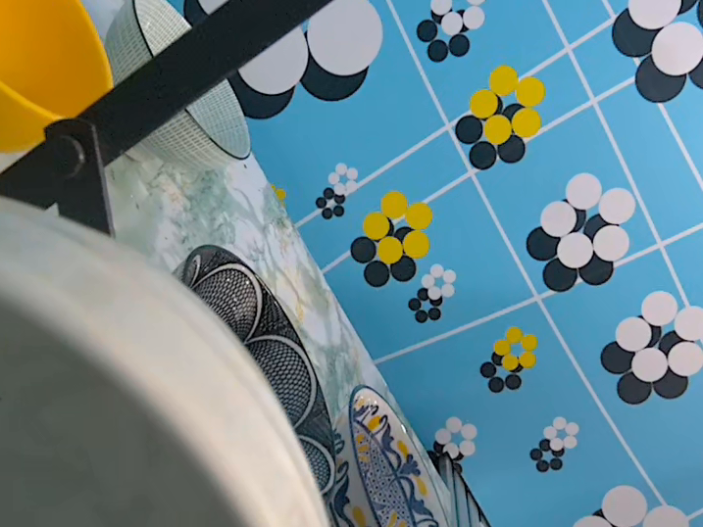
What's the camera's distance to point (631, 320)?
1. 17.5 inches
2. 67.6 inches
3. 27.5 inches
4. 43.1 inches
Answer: 3
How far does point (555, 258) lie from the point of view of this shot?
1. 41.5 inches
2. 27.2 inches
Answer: 2
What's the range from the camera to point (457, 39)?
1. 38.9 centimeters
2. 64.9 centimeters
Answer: 2
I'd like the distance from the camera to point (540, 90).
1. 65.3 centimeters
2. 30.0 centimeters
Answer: 1
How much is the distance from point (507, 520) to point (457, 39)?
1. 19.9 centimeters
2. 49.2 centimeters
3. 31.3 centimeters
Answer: 2
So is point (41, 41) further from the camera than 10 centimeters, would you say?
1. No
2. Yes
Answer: 2
